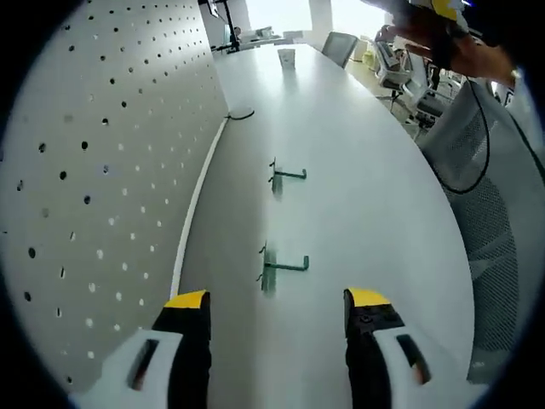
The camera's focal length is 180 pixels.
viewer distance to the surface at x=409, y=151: 22.5 centimeters.
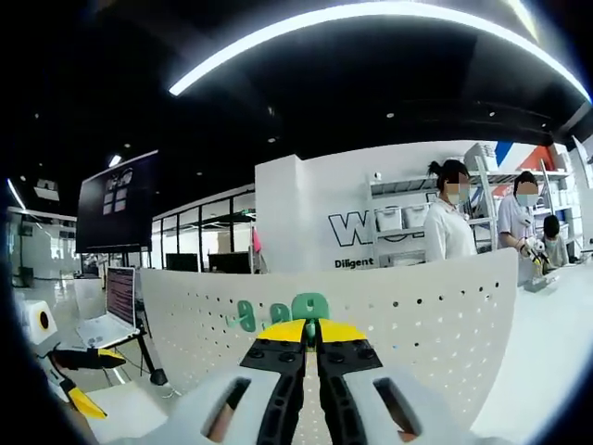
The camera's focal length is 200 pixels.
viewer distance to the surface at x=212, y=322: 25.1 centimeters.
